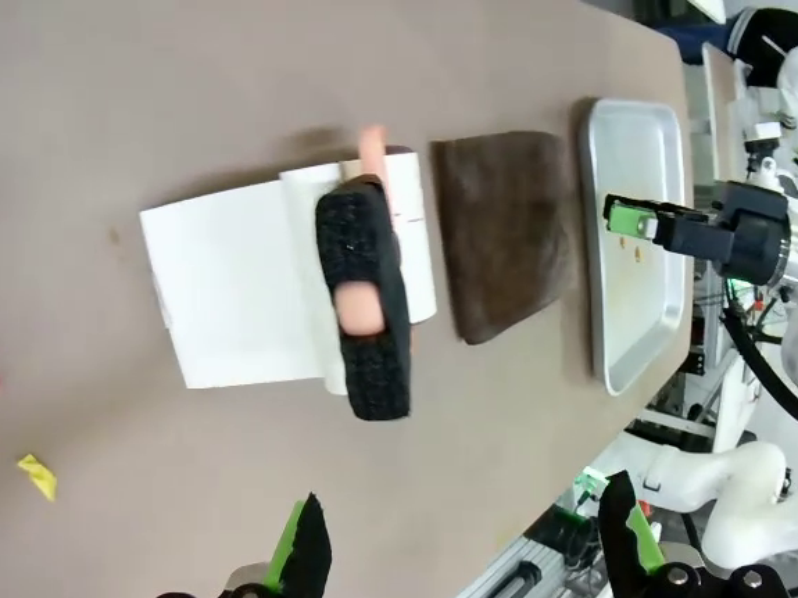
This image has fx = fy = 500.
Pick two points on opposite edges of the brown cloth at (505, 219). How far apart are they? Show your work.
Actual span: about 16.7 cm
Opposite edges: (496, 135), (518, 322)
Apparent span = sqrt((518 - 496)^2 + (322 - 135)^2) = 188 px
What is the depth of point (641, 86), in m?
0.593
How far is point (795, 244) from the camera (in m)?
0.347
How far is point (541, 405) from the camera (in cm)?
52.9
